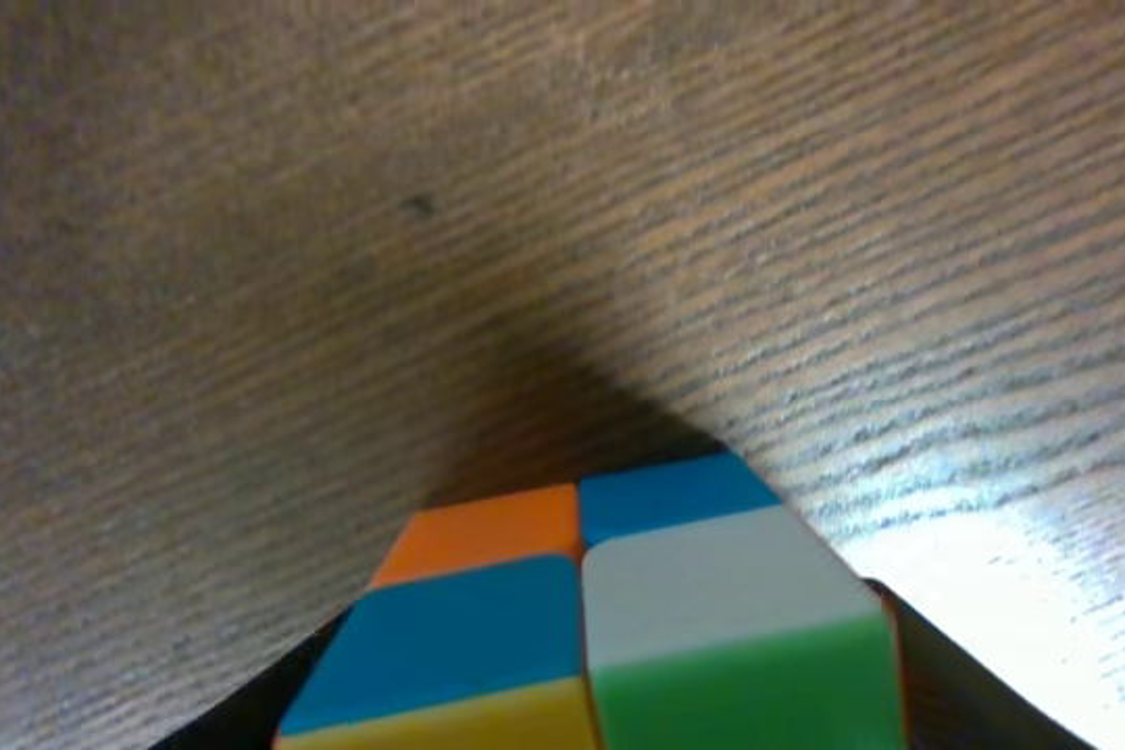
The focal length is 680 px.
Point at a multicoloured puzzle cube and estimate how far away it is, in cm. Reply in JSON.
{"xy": [621, 611], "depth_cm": 6.5}
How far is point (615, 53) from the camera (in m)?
0.092
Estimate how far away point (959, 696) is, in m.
0.061
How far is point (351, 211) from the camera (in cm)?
9.3
